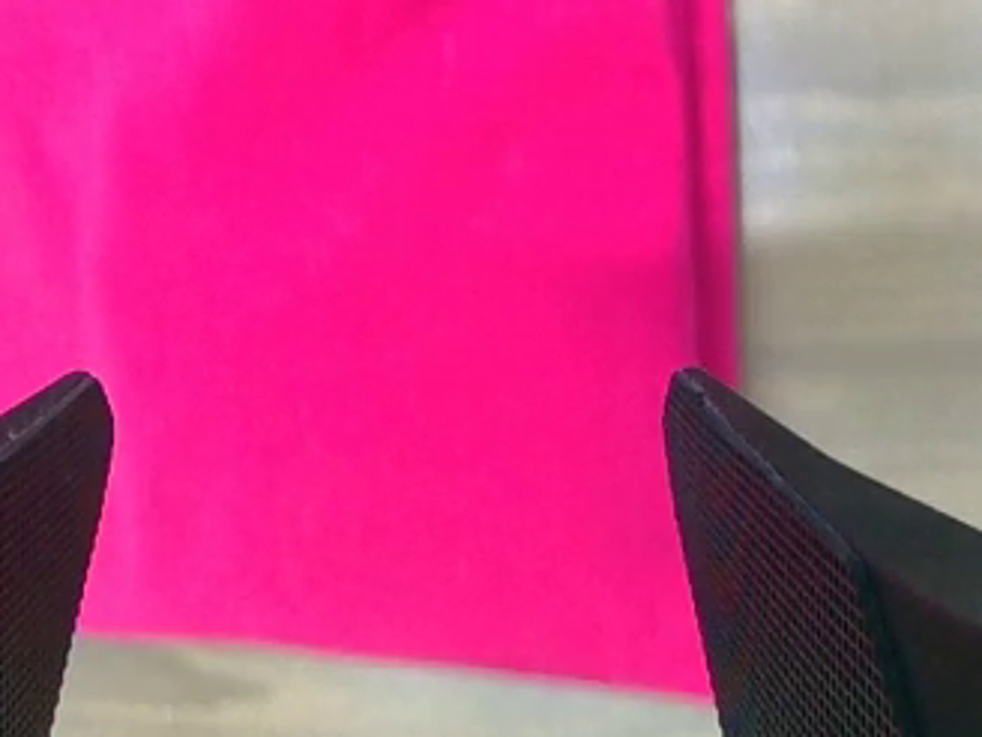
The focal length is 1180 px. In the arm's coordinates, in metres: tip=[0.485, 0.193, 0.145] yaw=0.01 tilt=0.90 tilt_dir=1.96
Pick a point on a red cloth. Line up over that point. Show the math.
Red cloth: at (288, 43)
Where the gripper would land: (625, 304)
Gap right in the picture ≈ -0.074 m
Gap up in the picture ≈ 0.058 m
Picture right, in the arm's axes = (cos(yaw), sin(yaw)) = (cos(0.01), sin(0.01)) = (1.000, 0.010)
Picture up, in the arm's axes = (-sin(yaw), cos(yaw)) = (-0.010, 1.000)
Move = gap right * picture right + gap up * picture up = -0.074 * (1.000, 0.010) + 0.058 * (-0.010, 1.000) = (-0.075, 0.057) m
Goal = tip + move = (0.485, 0.193) + (-0.075, 0.057) = (0.410, 0.250) m
Length of the move = sqrt((-0.075)^2 + 0.057^2) = 0.094 m
Lined up before the move (within 0.02 m)? 0.094 >= 0.02, so no
